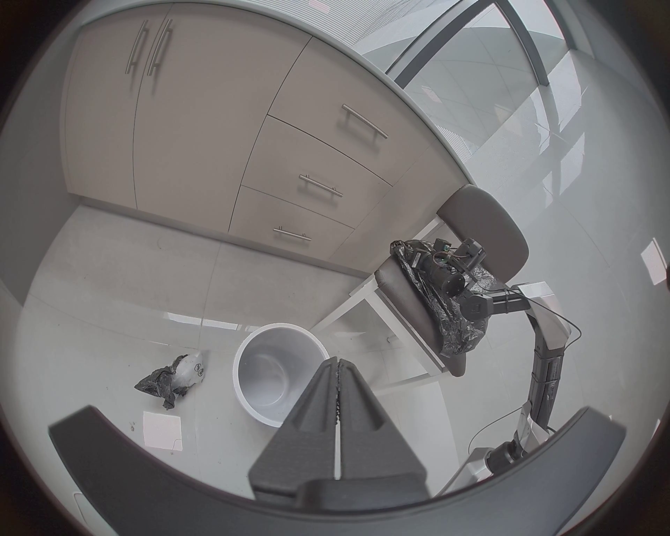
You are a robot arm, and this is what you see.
| 3D distance between the point at (x=214, y=170) and the point at (x=328, y=286) (mm) | 707 |
| range to the point at (x=239, y=265) (mm) | 704 |
| measured depth of the point at (x=328, y=286) (mm) | 933 |
| farther from viewpoint the point at (x=214, y=170) vs the point at (x=309, y=297) | point at (x=309, y=297) |
| the point at (x=169, y=256) camera distance (mm) | 533 |
| line length the point at (x=169, y=256) to the point at (x=272, y=335) (mm) | 529 |
| more remote of the point at (x=344, y=251) and the point at (x=272, y=335) | point at (x=344, y=251) |
| line length the point at (x=309, y=297) to the point at (x=344, y=251) (mm) | 266 |
